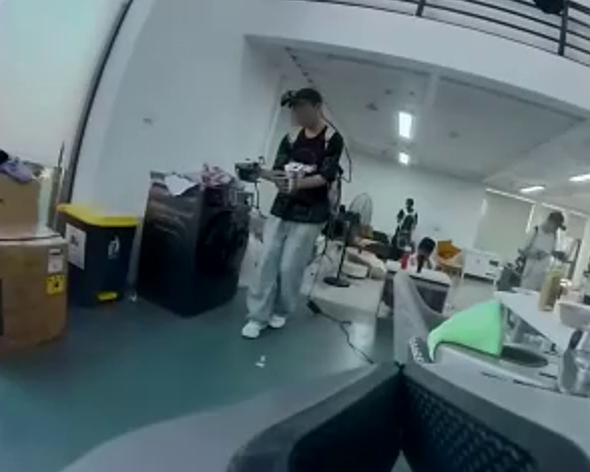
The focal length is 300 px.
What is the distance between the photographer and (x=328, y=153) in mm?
1821

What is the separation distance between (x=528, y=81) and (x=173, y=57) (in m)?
2.883

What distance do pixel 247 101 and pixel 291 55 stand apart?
895 mm

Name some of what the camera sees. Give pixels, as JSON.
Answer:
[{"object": "yellow-lid bin", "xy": [99, 252]}]

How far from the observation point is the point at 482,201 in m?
4.789

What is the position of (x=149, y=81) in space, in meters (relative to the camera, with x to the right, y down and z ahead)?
(-1.094, -1.066, 2.063)

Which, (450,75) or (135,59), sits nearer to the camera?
(135,59)

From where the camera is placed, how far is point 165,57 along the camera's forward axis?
2.090 metres

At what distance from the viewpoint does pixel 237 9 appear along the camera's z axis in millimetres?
2490

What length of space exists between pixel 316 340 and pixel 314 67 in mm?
3265

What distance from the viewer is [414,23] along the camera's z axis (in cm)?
216.9

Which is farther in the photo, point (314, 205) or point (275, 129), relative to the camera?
point (275, 129)

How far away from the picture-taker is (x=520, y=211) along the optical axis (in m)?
4.401

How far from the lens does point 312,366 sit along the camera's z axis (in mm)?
1689

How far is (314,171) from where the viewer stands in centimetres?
179.6

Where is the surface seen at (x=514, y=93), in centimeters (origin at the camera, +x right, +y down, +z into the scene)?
(185.1, -128.0, 200.6)

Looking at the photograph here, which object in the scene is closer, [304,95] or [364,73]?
[304,95]

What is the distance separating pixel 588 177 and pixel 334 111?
14.227ft
